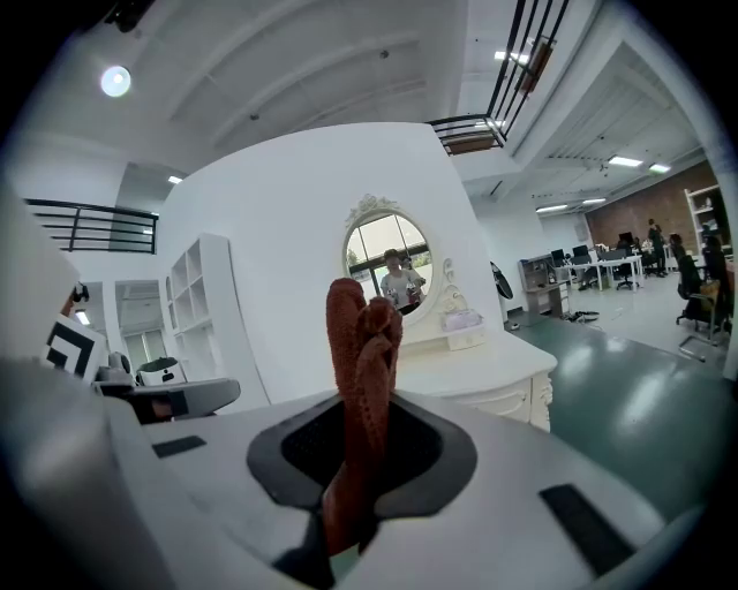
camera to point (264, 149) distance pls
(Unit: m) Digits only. 1.058
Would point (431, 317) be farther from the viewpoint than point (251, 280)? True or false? false
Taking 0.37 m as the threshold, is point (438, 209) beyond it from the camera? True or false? true
